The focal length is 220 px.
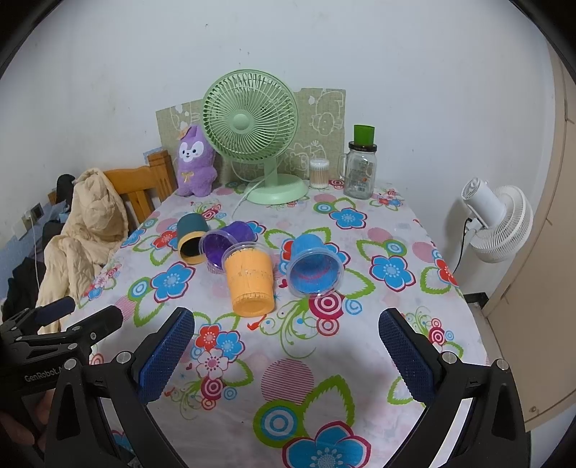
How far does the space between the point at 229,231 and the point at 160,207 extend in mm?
387

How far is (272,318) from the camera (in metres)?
0.283

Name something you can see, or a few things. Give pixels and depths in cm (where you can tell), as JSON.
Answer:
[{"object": "cotton swab tub", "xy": [319, 173], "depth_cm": 57.7}, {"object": "dark teal cup", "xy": [192, 238]}, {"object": "green desk fan", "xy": [252, 130], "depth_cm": 39.3}, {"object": "orange cup", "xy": [250, 279], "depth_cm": 26.5}, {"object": "green lid", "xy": [363, 135], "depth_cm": 45.4}, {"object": "white fan", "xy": [499, 223]}]

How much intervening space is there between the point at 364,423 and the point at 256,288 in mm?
200

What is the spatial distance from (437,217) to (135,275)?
0.942 meters

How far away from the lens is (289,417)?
0.178 m

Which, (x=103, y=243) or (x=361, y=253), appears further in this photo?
(x=103, y=243)

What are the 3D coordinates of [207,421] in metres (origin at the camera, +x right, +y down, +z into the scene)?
(-0.085, 0.187, 0.170)

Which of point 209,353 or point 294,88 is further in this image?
point 294,88

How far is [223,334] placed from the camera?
0.863ft

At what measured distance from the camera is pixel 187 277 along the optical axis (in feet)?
1.147

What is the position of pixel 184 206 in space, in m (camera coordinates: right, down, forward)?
(-0.283, -0.110, 0.567)

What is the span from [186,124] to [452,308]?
2.665 feet

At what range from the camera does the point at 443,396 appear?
1.74 inches

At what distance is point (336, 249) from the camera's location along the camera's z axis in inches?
15.26

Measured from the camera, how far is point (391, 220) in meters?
0.459

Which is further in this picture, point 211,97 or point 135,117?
point 135,117

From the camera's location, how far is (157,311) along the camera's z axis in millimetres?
290
